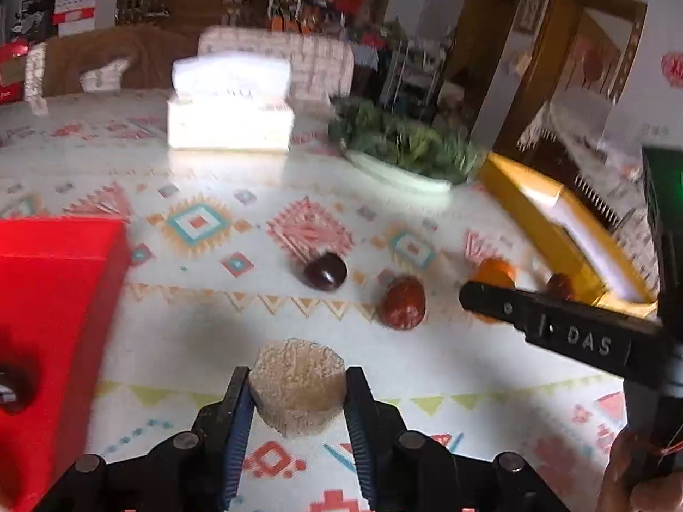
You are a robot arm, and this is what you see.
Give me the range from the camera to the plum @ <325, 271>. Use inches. Depth: 8.2 in.
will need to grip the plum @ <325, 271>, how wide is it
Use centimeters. It's about 2.6 cm across.
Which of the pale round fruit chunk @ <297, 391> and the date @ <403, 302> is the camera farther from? The more distant is the date.
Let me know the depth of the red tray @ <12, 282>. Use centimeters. About 16.9 cm.
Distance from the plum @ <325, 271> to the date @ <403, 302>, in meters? It's about 0.051 m.
